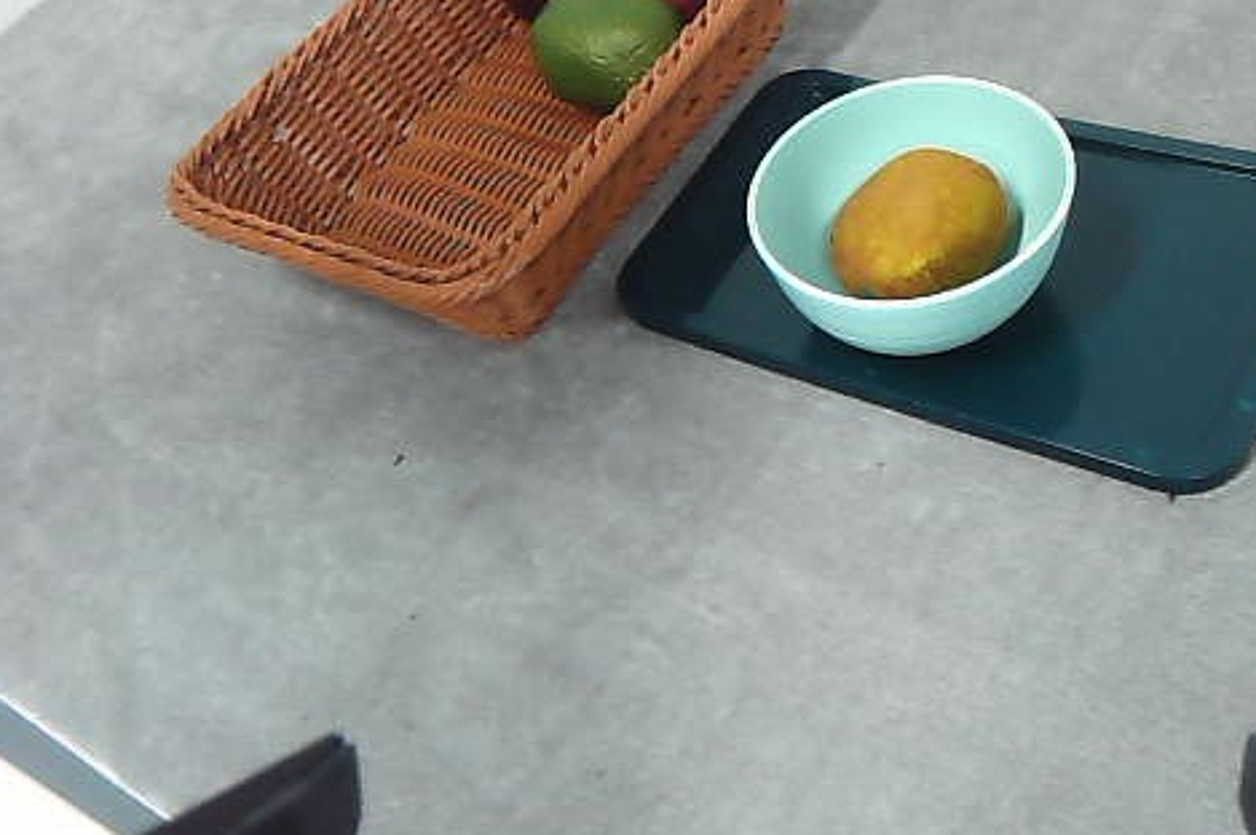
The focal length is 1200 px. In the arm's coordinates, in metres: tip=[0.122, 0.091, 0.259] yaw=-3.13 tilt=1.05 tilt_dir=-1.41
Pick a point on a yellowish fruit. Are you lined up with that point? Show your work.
Yellowish fruit: pixel (922, 223)
Going straight down, the gripper lands: below the image
Error right in the image ≈ 0.000 m
Error up in the image ≈ 0.294 m
Image right, in the arm's axes = (cos(yaw), sin(yaw)) = (cos(-3.13), sin(-3.13)) = (-1.000, -0.012)
Image up, in the arm's axes = (-sin(yaw), cos(yaw)) = (0.012, -1.000)
Move = error right × image right + error up × image up = 0.000 × (-1.000, -0.012) + 0.294 × (0.012, -1.000) = (0.004, -0.294) m
Goal = tip + move = (0.122, 0.091) + (0.004, -0.294) = (0.126, -0.203) m
Distance to move = √(0.004² + (-0.294)²) = 0.294 m
Lined up (within 0.02 m)? 0.294 ≥ 0.02, so no
